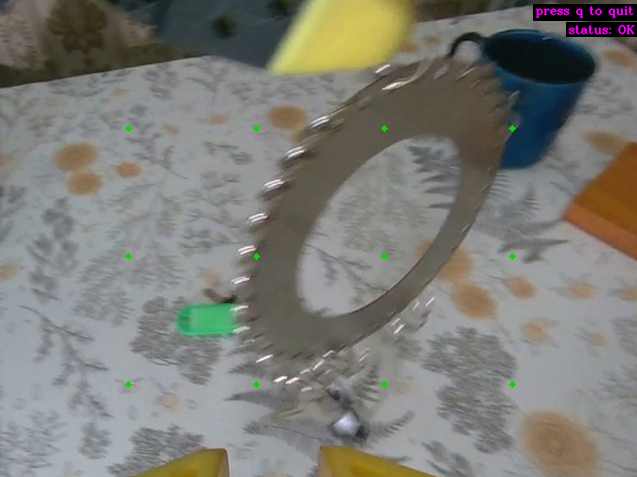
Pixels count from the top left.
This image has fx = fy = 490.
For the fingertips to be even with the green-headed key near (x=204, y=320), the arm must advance 22 cm.
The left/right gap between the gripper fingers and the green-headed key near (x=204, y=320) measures 4 cm left.
